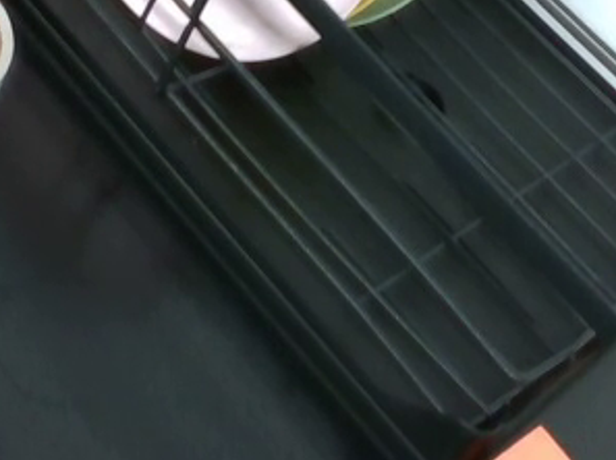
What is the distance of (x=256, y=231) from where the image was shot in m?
0.527

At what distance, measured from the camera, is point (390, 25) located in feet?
2.193

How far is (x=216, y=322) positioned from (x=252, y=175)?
0.073 metres

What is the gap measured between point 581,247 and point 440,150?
200 mm

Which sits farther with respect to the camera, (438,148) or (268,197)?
(268,197)

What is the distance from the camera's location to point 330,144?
590mm

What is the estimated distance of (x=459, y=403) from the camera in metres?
0.527

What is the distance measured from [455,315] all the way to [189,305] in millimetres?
120

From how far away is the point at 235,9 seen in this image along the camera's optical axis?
21.95 inches

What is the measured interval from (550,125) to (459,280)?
0.487 feet

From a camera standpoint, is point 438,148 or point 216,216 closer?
point 438,148

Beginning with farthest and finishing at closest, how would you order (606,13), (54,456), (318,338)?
(606,13), (318,338), (54,456)

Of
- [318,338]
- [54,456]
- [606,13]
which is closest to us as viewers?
[54,456]

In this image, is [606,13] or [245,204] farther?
[606,13]

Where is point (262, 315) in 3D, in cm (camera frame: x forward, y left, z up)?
(52.4, 1.9, -3.6)

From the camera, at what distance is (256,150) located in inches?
22.09

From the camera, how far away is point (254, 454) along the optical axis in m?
0.482

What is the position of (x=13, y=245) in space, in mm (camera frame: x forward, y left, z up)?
(484, 114, -6)

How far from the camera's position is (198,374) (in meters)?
0.491

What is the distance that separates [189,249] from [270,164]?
0.060m

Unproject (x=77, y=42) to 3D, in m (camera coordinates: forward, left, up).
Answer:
(0.544, 0.101, 0.082)

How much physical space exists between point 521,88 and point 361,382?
0.820 ft

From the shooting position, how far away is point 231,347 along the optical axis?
507 mm
